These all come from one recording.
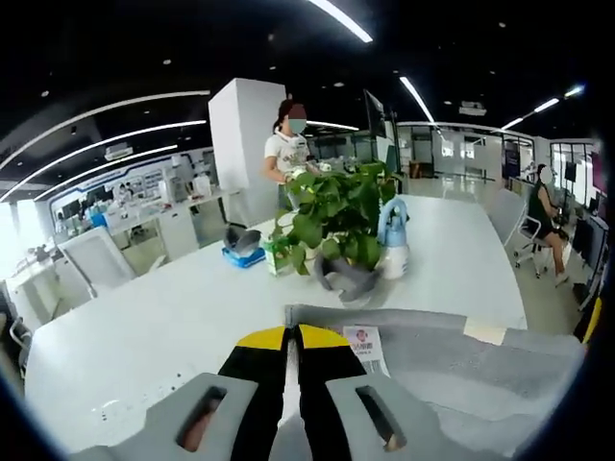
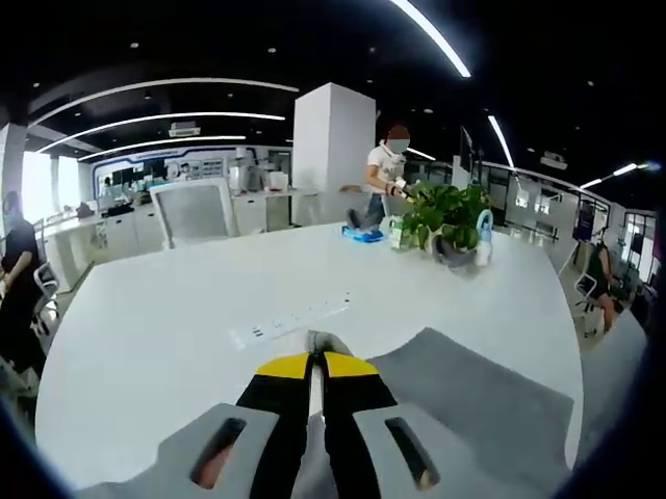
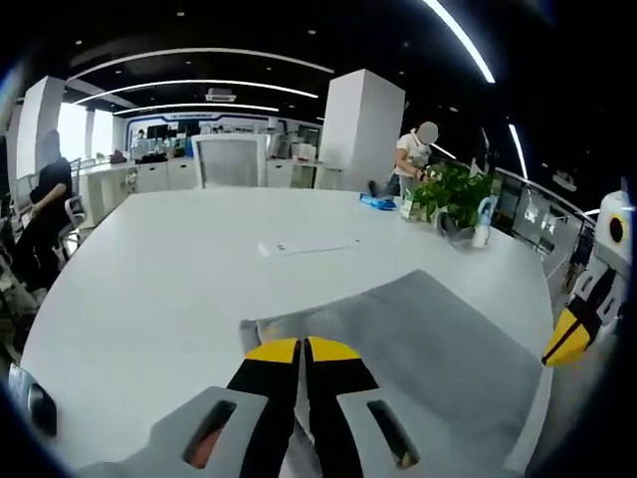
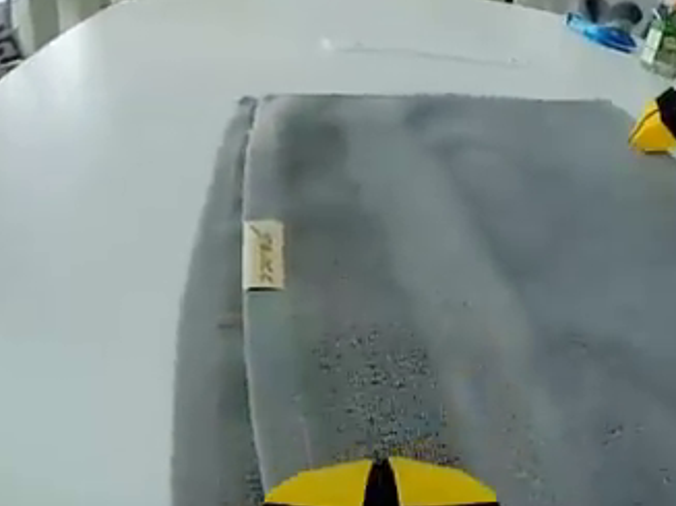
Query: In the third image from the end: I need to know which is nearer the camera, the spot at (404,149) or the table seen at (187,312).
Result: table seen at (187,312)
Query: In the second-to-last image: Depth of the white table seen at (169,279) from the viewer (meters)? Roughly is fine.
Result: 0.3
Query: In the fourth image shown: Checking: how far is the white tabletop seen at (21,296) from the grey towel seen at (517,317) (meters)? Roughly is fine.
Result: 0.2
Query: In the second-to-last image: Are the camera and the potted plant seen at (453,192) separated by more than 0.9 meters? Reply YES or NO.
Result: NO
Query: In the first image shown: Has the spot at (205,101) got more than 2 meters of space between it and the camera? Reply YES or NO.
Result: YES
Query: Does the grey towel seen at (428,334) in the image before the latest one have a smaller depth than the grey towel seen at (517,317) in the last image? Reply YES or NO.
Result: NO
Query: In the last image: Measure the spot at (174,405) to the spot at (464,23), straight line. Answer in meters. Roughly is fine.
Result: 0.7
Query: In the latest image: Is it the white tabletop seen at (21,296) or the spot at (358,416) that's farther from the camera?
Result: white tabletop seen at (21,296)
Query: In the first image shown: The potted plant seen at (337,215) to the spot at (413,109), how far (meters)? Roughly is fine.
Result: 6.4
